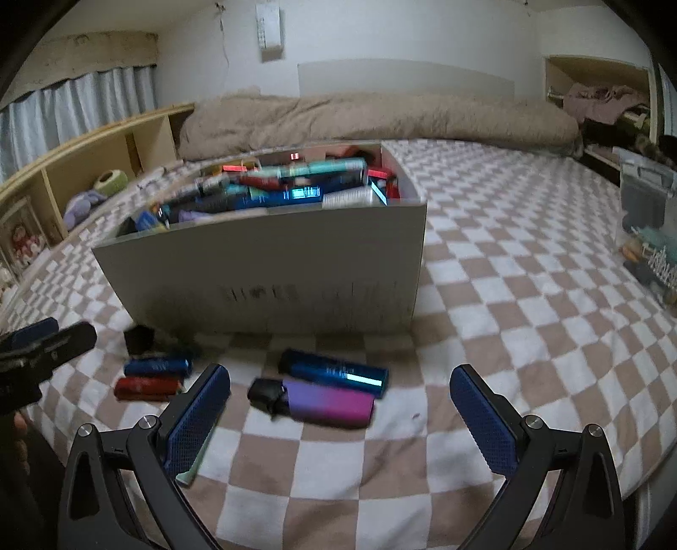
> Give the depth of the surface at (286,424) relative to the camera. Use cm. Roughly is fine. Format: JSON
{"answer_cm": 15}
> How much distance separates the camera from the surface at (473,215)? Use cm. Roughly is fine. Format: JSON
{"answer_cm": 37}
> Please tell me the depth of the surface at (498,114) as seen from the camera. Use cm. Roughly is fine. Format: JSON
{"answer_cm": 75}
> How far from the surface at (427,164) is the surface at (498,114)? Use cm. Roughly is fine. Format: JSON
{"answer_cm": 60}
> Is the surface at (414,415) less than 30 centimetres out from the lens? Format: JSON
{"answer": true}
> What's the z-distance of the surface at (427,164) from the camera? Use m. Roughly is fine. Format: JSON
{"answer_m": 0.60}
